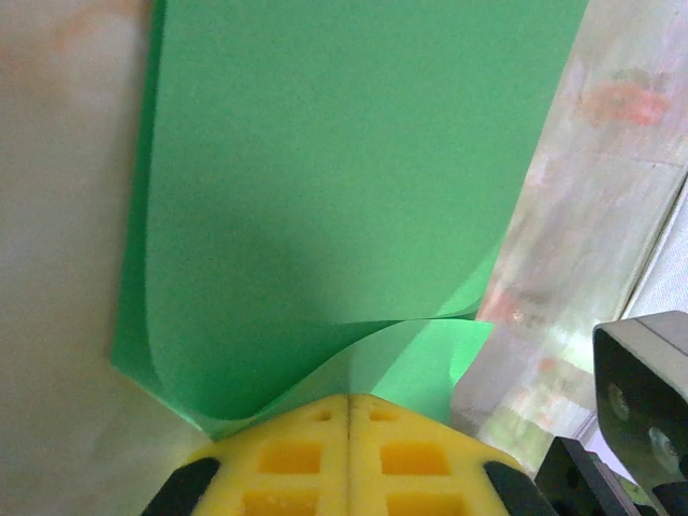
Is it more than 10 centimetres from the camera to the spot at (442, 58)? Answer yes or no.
No
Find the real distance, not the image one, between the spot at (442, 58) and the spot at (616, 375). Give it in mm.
About 97 millimetres
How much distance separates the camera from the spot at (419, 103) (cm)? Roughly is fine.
About 8 centimetres
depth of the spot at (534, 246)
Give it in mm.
About 150 millimetres
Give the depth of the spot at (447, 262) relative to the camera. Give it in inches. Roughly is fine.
About 4 inches
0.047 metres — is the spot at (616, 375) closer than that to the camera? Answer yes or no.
No
